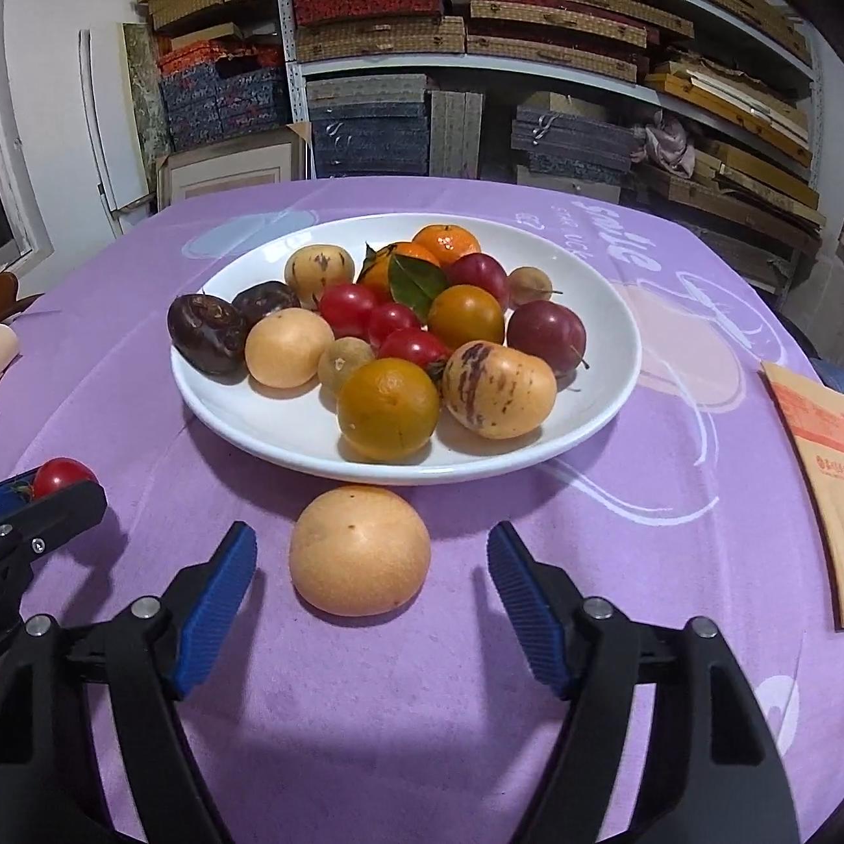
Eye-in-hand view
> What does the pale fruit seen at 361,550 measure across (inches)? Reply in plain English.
To grasp the pale fruit seen at 361,550, the gripper must open about 1.8 inches.
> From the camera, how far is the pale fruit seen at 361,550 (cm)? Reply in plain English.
In camera coordinates, the pale fruit seen at 361,550 has a depth of 11.5 centimeters.
